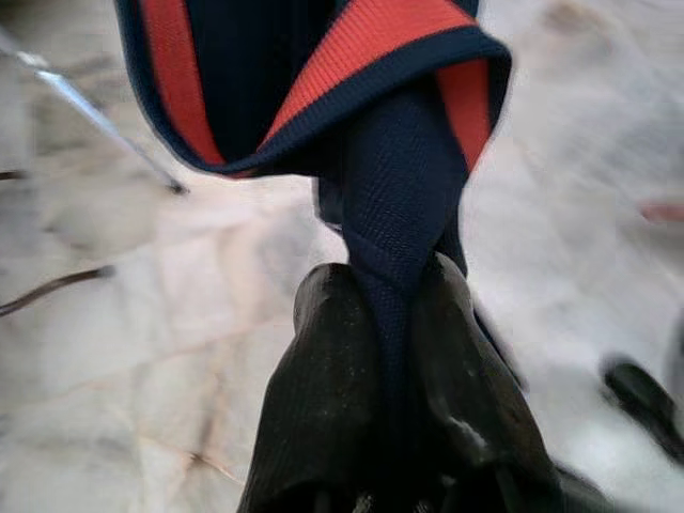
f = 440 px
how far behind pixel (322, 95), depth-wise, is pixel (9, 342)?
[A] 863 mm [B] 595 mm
A
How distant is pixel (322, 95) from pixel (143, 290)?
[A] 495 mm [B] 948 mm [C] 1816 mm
B
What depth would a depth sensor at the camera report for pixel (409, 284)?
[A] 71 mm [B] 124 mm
A
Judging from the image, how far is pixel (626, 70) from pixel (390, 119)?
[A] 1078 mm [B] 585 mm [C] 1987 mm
A
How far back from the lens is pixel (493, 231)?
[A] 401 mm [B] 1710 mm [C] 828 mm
C
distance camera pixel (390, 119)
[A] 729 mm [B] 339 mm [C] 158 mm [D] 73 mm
D
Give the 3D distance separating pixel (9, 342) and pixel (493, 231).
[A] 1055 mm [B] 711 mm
A
